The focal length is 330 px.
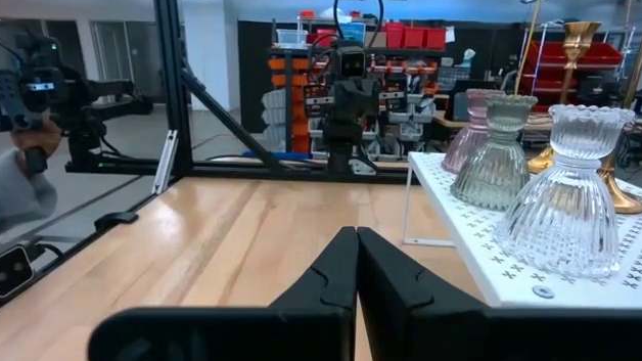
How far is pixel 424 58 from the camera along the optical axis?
2160 millimetres

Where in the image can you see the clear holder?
(563,196)

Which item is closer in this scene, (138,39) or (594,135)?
(594,135)

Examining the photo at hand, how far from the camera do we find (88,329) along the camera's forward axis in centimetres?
31.8

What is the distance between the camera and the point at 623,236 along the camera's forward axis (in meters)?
0.235

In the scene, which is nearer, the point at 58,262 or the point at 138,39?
the point at 58,262

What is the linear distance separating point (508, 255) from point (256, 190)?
1.778 ft

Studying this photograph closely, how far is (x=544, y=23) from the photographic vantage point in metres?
4.146

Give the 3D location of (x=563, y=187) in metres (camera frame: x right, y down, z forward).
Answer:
(0.145, 0.004, 0.195)

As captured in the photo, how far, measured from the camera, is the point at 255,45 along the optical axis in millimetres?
3863

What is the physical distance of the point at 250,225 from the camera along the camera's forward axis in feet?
1.761

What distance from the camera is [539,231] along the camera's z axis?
7.69 inches

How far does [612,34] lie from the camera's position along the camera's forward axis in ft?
13.359

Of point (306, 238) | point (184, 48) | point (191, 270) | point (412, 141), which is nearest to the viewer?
point (191, 270)

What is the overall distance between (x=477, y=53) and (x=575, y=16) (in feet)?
3.939

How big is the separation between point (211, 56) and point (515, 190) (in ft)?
14.968

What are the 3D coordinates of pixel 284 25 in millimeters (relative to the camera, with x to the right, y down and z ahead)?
(-420, -1792, 3806)

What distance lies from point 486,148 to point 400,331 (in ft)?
0.867
